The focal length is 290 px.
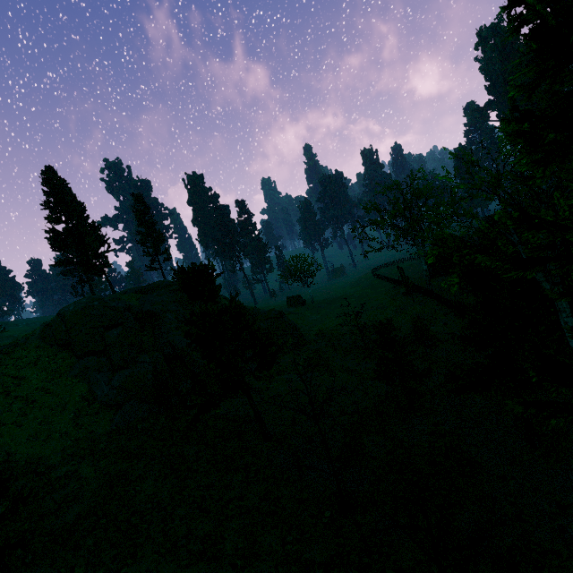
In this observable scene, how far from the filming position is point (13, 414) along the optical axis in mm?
21047

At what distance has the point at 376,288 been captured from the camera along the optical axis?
5594cm

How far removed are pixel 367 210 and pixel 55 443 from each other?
1540 inches

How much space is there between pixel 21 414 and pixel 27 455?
334 cm

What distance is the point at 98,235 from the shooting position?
137 ft

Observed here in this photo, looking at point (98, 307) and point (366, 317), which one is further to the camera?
point (366, 317)

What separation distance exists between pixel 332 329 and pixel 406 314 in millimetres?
9531

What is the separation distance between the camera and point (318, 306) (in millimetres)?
52875

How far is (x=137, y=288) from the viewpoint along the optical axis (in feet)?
127

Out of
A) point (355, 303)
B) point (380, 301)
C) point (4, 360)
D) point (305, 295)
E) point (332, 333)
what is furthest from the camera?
point (305, 295)

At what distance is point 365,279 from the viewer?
225 ft

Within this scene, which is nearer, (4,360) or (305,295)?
(4,360)

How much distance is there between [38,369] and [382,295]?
44.3 meters

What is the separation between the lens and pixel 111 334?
24.8 m

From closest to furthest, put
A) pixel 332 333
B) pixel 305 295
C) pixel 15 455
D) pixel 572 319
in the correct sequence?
pixel 572 319 → pixel 15 455 → pixel 332 333 → pixel 305 295

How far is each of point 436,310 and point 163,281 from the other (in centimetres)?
3609

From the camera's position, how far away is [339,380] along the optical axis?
24.2 metres

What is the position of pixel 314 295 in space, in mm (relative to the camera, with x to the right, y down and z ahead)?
(7235, 2412, 73500)

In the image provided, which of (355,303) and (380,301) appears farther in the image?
(355,303)

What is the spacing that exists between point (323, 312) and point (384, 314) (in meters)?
11.6

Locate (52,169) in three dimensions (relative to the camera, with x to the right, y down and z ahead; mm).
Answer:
(-25958, -12954, 31766)

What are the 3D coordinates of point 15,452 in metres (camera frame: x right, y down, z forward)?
(-18.34, 11.25, 19.41)

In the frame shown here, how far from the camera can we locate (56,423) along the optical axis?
21094 mm
